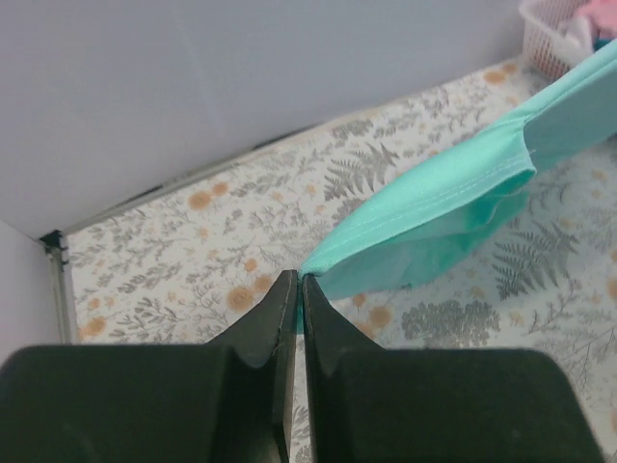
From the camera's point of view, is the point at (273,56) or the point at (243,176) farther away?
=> The point at (243,176)
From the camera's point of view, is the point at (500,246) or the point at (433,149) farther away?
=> The point at (433,149)
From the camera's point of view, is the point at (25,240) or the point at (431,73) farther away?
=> The point at (431,73)
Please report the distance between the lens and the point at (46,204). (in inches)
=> Roughly 24.3 inches
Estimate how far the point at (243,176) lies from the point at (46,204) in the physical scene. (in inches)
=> Roughly 12.9 inches
